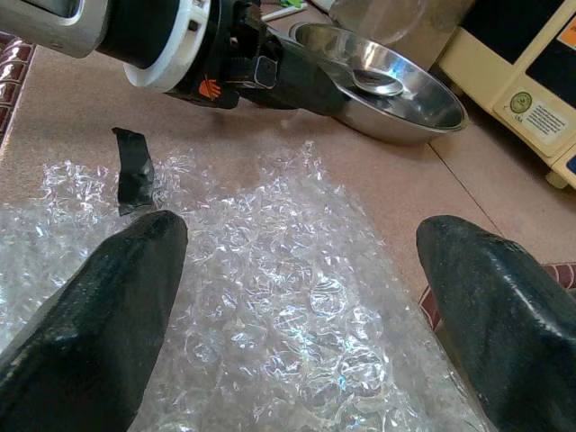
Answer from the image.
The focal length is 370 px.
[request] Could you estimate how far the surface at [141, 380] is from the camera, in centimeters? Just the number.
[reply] 7.0
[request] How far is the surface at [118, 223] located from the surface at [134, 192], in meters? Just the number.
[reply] 0.021
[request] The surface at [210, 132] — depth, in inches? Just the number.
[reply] 8.3
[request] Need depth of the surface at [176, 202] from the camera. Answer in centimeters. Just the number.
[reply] 15.6
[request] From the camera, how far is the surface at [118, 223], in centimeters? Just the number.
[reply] 13.2
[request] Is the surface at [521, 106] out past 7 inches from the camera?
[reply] Yes
